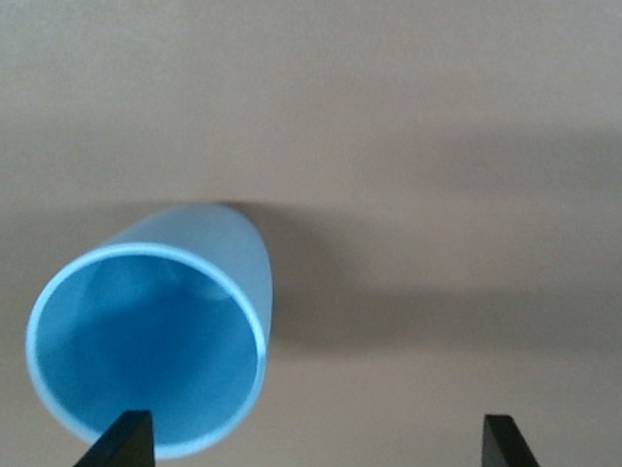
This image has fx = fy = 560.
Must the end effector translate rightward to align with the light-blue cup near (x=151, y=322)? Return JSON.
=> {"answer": false}
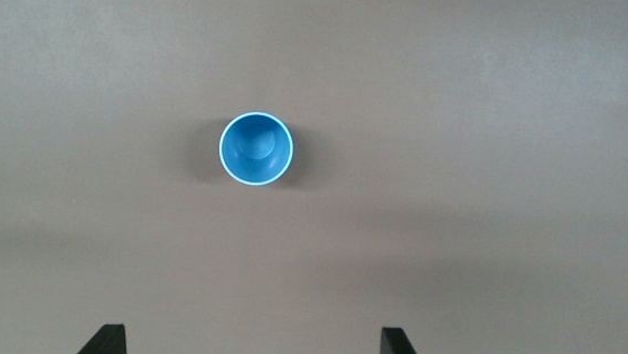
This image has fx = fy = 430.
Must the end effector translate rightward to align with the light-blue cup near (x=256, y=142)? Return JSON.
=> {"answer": false}
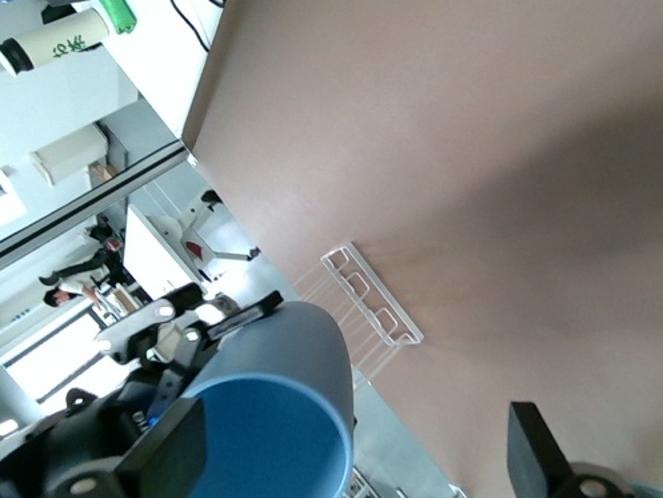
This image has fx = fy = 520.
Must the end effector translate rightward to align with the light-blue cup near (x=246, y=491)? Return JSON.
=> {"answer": false}
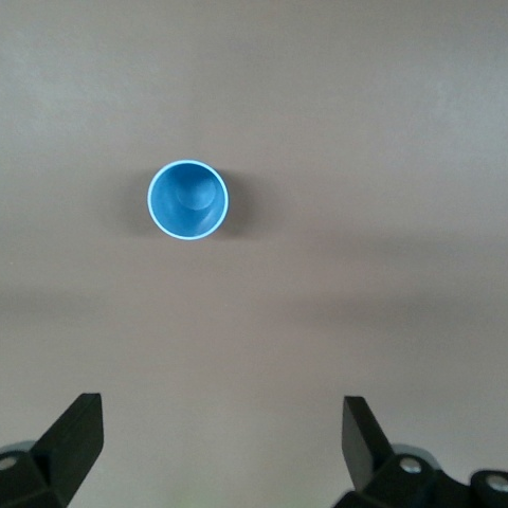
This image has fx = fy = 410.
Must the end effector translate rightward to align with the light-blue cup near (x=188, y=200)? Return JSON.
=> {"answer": false}
